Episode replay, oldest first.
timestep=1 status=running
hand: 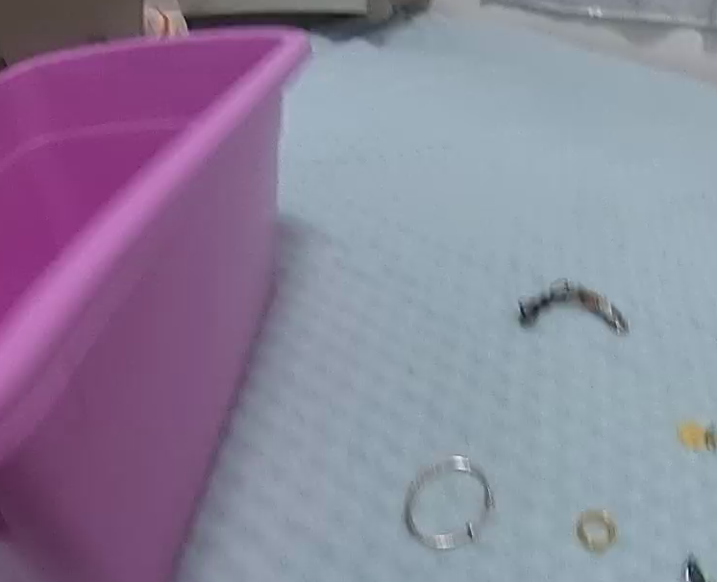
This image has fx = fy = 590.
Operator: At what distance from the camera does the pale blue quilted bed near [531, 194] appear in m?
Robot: It's 0.567 m away.
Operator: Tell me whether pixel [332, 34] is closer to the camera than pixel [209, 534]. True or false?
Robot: false
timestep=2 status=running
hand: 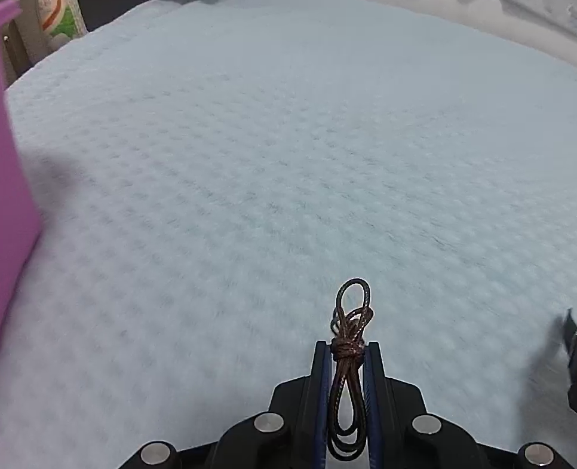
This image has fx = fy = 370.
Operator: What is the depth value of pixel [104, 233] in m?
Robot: About 0.259 m from the camera.
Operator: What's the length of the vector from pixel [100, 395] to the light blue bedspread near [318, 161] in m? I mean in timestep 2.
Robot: roughly 0.260 m
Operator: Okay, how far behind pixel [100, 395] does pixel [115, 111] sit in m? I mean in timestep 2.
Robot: About 0.202 m.
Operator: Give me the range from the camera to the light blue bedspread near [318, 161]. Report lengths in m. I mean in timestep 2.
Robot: That's 0.331 m.
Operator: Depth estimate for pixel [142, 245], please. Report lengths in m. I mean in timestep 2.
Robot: The depth is 0.253 m.
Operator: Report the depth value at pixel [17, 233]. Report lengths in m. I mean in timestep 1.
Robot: Maybe 0.405 m.
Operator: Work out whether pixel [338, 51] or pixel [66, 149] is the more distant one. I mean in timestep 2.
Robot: Pixel [338, 51] is farther.
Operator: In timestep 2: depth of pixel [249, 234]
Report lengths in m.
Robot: 0.265 m or so.
